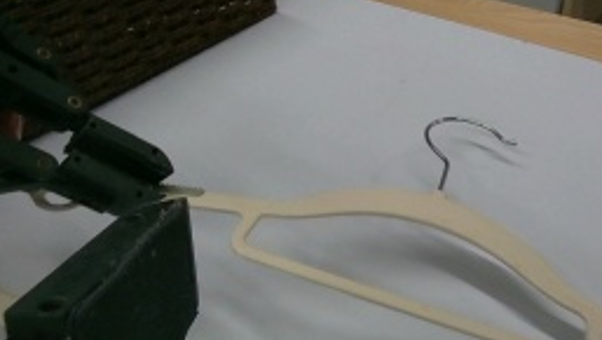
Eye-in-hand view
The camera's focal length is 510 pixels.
Operator: Find the distance between point x=29, y=94 and the camera. Answer in mm. Number only.
Robot: 213
Operator: Point x=174, y=106: more than 560 millimetres from the lens or not?
Robot: no
Operator: Point x=226, y=5 vs point x=193, y=125: how much deeper into the scene is the first (mm)? Number only.
Robot: 80
